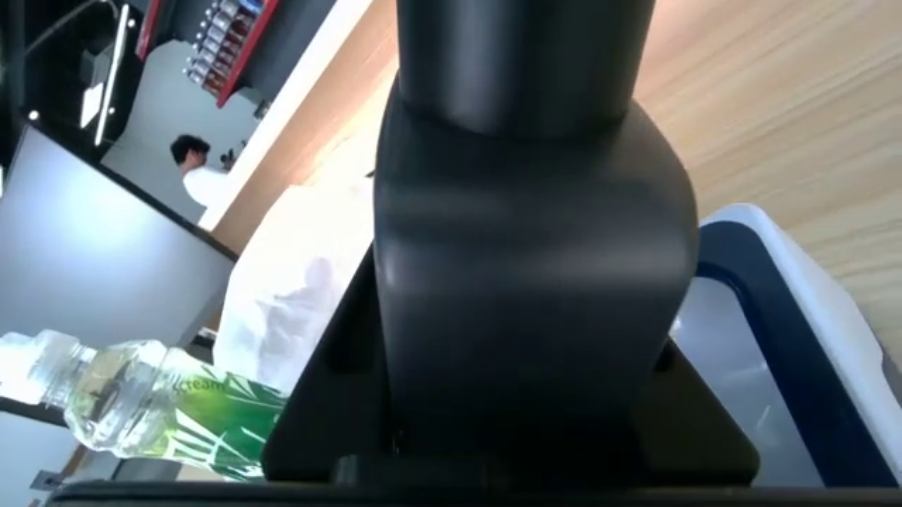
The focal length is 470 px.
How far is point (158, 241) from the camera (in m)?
0.61
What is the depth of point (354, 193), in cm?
32.7
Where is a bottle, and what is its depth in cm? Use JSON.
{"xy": [151, 406], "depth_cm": 25.6}
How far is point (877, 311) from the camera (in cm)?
15.6
